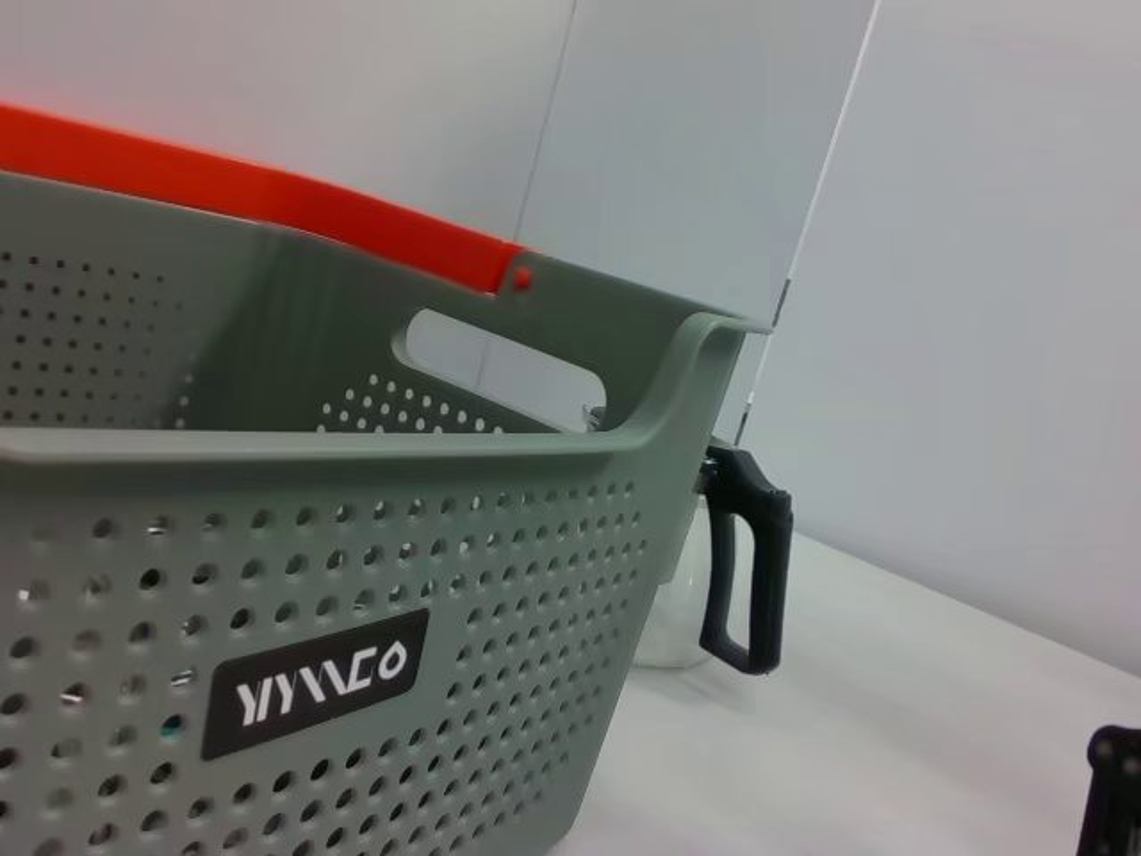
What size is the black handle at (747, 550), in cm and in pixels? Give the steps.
Physical size ≈ 10.7 cm
Edges: (744, 671), (750, 455)
Size in pixels = √((750 - 744)² + (671 - 455)²) = 216 px
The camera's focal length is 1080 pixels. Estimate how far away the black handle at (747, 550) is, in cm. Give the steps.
Distance from the camera = focal length · physical size / size in pixels = 1080 · 10.7 / 216 = 53.5 cm
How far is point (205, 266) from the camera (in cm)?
46.0
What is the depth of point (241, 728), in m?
0.219
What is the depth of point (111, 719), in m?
0.195
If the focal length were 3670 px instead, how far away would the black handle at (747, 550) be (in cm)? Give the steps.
Distance from the camera = focal length · physical size / size in pixels = 3670 · 10.7 / 216 = 181.8 cm
